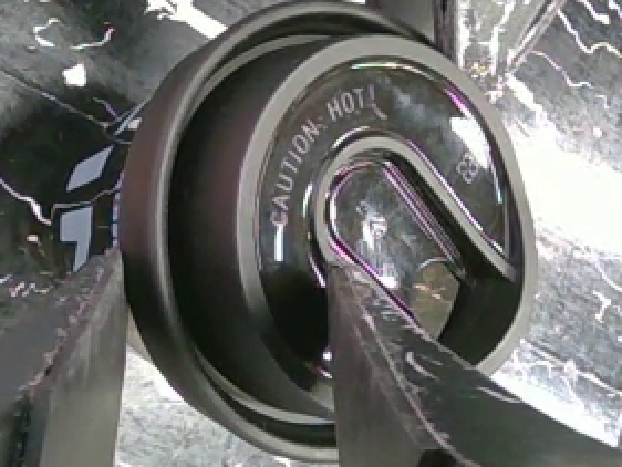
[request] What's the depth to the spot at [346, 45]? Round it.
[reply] Approx. 0.15 metres
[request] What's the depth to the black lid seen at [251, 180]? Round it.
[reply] Approx. 0.14 metres
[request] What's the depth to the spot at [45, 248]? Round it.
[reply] Approx. 0.23 metres
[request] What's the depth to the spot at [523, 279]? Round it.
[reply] Approx. 0.17 metres
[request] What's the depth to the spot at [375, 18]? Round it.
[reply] Approx. 0.17 metres
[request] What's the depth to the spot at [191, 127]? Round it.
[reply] Approx. 0.15 metres
